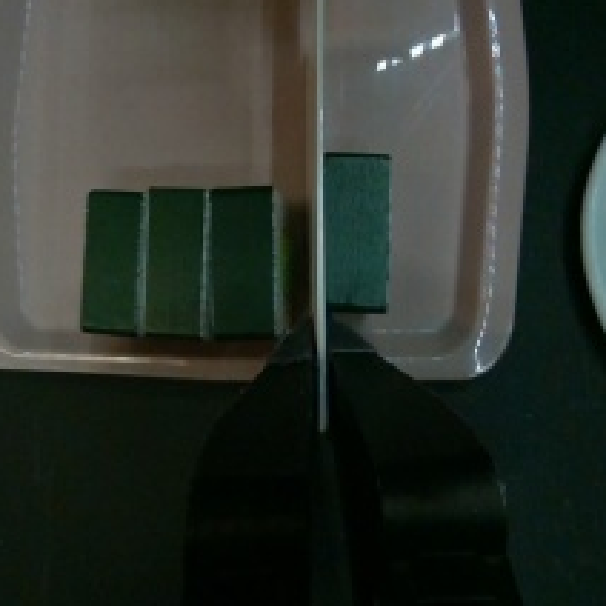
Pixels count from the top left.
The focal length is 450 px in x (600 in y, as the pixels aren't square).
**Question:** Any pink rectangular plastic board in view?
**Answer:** Yep

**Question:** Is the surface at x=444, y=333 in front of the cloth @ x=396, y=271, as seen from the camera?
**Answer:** I can't see the cloth here.

